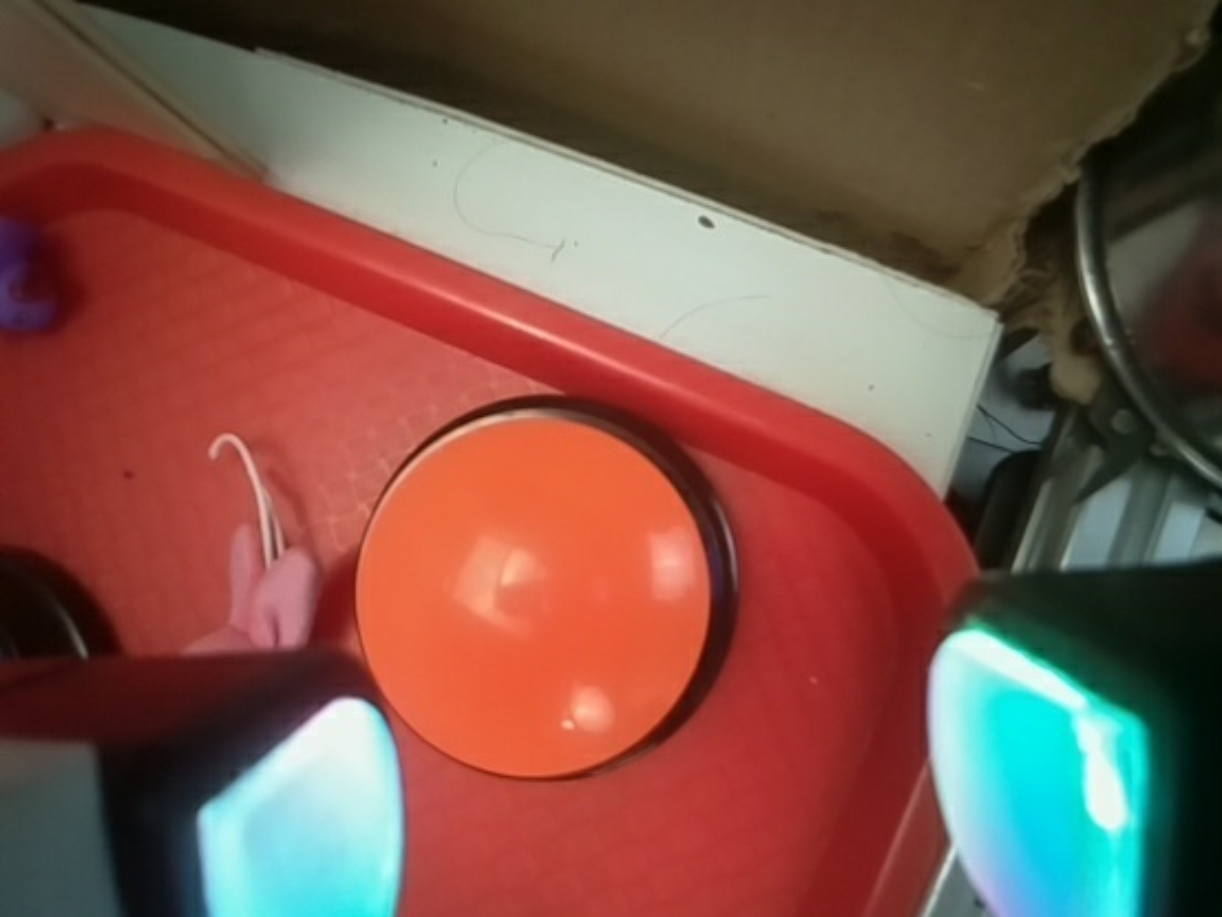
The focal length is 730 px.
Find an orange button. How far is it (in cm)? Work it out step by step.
Location: (538, 599)
Opposite edges: (384, 494), (684, 694)
Apparent span = √((684 − 384)² + (694 − 494)²) = 361 px
Real span ≈ 7.4 cm
Distance = focal length × real span / apparent span = 730 × 7.4 / 361 = 15.0 cm
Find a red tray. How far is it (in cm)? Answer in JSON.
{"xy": [237, 308], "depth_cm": 18.9}
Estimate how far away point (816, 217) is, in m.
0.20
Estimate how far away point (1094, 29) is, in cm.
12.1
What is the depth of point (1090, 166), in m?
0.16
